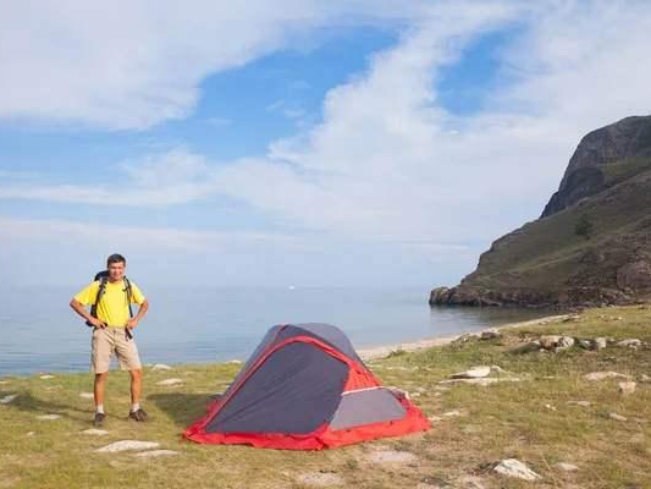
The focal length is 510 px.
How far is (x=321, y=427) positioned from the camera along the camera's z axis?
895cm

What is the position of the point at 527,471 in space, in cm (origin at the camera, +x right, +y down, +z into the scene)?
(275, 310, 703)

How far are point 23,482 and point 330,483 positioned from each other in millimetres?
4113

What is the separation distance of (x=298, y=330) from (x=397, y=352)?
13346mm

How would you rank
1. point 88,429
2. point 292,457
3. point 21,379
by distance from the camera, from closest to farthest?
1. point 292,457
2. point 88,429
3. point 21,379

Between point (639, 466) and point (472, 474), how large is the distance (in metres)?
2.41

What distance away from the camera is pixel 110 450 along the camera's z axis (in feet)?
27.2

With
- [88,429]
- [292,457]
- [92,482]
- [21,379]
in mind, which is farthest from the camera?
[21,379]

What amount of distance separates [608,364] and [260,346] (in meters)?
10.9

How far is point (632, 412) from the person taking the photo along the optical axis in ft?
33.6

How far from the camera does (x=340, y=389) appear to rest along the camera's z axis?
9.63 metres

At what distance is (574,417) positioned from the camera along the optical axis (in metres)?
10.0

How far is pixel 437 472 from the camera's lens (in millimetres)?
7349

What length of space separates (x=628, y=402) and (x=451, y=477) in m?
6.05

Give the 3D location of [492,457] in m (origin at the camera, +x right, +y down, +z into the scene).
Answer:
(2.58, 3.29, 7.93)

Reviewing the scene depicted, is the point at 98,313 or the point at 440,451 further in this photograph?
the point at 98,313

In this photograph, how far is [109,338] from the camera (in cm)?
1031

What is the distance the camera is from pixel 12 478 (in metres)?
7.04

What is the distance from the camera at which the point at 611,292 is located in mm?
74619

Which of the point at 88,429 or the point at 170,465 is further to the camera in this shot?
the point at 88,429

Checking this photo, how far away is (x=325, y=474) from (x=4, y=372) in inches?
1357

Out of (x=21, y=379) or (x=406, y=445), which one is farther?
(x=21, y=379)

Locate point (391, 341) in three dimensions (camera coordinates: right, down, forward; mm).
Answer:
(6682, 9867, 51997)
